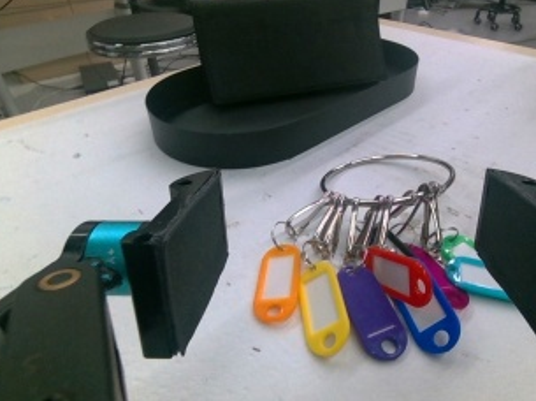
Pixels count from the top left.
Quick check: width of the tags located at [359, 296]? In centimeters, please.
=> 2.0cm
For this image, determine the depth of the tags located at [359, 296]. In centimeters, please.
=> 18.3cm
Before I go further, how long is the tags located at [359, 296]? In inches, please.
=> 1.9in
